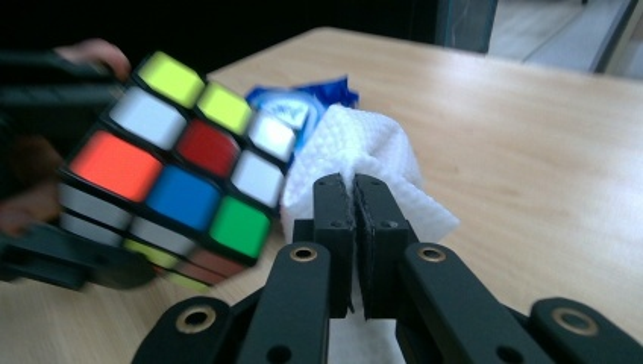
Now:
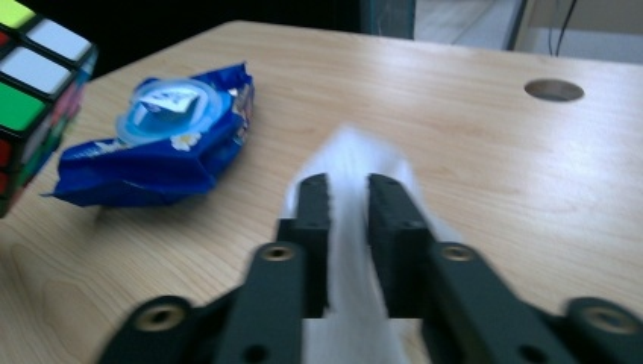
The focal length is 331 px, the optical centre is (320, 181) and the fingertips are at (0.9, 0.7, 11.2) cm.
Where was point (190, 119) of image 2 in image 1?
[303, 133]
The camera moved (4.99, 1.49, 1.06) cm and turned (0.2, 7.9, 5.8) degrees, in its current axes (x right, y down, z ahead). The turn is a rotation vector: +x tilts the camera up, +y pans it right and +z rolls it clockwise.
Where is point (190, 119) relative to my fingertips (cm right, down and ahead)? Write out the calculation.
Same point in image 1: (303, 133)
Lens distortion: small
Corrected for the turn = (303, 133) rotated by (-0.2, -7.9, -5.8) degrees = (252, 138)
Parallax in x = 252 - 190 = 62 px
Pixels from centre = 252 - 320 = -68 px
Depth = (focal length · move right - pixels from centre · move ahead) / parallax = (331 · 4.99 - (-68) · 1.06) / 62 = (1651.69 - (-72.08)) / 62 = 1723.77 / 62 = 27.8 cm
Right of the camera ≈ -11.0 cm
Down from the camera ≈ -5.3 cm
Offset = (right, down, depth) - fingertips = (-11.0, -5.3, 27.8) - (0.9, 0.7, 11.2) = (-11.9, -6.0, 16.6) cm
Would closing now pinch that exact spot? no
